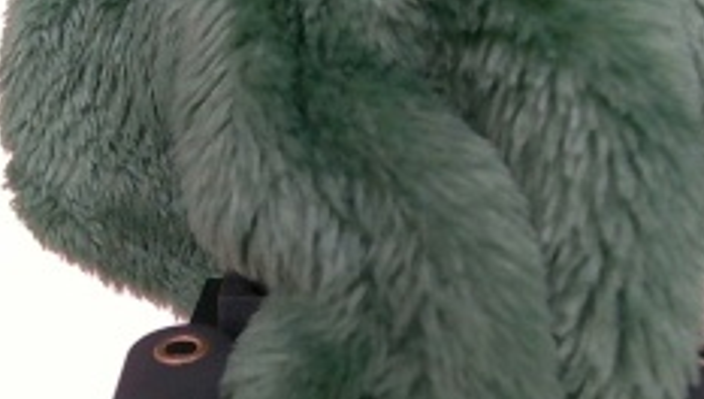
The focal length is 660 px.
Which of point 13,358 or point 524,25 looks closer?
point 524,25

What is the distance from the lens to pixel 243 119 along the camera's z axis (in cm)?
7.3

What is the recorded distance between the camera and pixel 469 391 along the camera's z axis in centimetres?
6.2

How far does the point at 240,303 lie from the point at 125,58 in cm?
3.6

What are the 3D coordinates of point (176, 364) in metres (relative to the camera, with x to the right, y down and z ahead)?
(-0.020, 0.019, 0.075)

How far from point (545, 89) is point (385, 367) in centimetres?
3.2

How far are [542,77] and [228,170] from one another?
3.5cm

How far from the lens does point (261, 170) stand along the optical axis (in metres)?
0.072

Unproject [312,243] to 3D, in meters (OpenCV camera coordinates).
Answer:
(-0.004, 0.005, 0.069)

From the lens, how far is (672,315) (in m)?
0.068

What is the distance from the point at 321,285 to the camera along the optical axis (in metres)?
0.068

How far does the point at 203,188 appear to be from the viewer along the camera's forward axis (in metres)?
0.076

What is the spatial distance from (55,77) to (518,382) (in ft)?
0.238

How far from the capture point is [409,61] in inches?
2.84

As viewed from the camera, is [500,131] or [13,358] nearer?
[500,131]

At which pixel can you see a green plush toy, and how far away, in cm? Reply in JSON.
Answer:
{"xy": [427, 143], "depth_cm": 6.9}

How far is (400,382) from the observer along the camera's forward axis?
0.062 m
